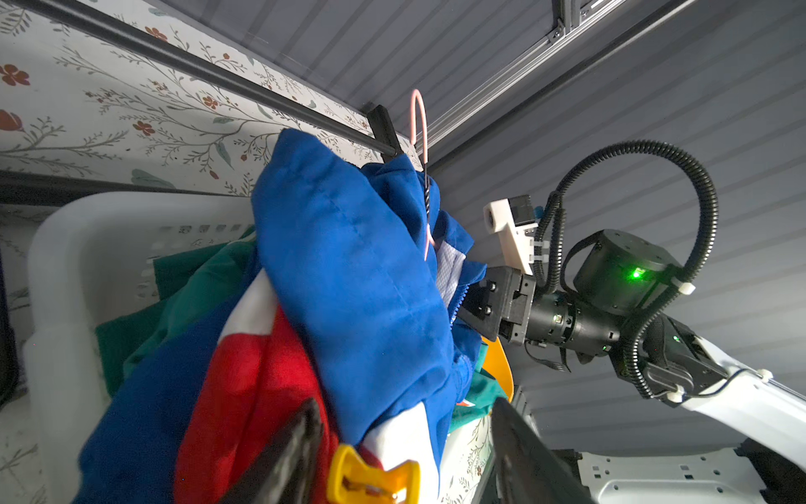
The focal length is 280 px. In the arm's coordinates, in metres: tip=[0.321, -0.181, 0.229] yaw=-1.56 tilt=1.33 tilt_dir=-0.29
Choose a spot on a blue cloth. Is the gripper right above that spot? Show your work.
Blue cloth: pixel (340, 219)
Spot straight below the gripper: (381, 416)
Offset right in the image: about -0.034 m
Offset up in the image: about 0.065 m
Image right, in the arm's axes = (cos(yaw), sin(yaw)) = (cos(-1.56), sin(-1.56)) = (0.011, -1.000)
Image up, in the arm's axes = (-sin(yaw), cos(yaw)) = (1.000, 0.011)
Move = offset right * image right + offset up * image up = -0.034 * (0.011, -1.000) + 0.065 * (1.000, 0.011) = (0.065, 0.035) m
New position = tip + move = (0.321, -0.181) + (0.065, 0.035) = (0.386, -0.146) m
Length of the move = sqrt(0.065^2 + 0.035^2) = 0.074 m
Lined up (within 0.02 m)? 0.074 >= 0.02, so no
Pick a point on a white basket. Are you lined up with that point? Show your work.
White basket: pixel (96, 245)
Spot straight below the gripper: (381, 416)
Offset right in the image: about -0.099 m
Offset up in the image: about 0.072 m
Image right, in the arm's axes = (cos(yaw), sin(yaw)) = (cos(-1.56), sin(-1.56)) = (0.011, -1.000)
Image up, in the arm's axes = (-sin(yaw), cos(yaw)) = (1.000, 0.011)
Move = offset right * image right + offset up * image up = -0.099 * (0.011, -1.000) + 0.072 * (1.000, 0.011) = (0.071, 0.100) m
New position = tip + move = (0.321, -0.181) + (0.071, 0.100) = (0.392, -0.081) m
Length of the move = sqrt(0.071^2 + 0.100^2) = 0.123 m
Lined up (within 0.02 m)? 0.123 >= 0.02, so no
